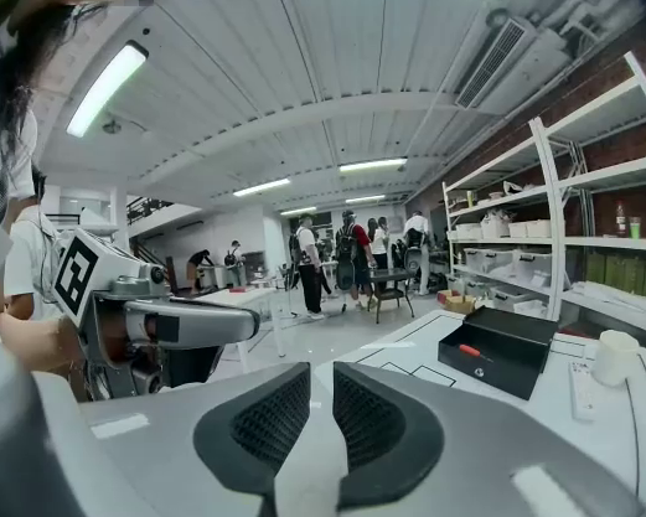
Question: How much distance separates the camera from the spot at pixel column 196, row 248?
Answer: around 5.28 metres

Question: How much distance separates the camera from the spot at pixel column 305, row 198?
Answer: around 5.31 metres

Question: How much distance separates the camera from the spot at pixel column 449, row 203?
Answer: around 2.88 metres

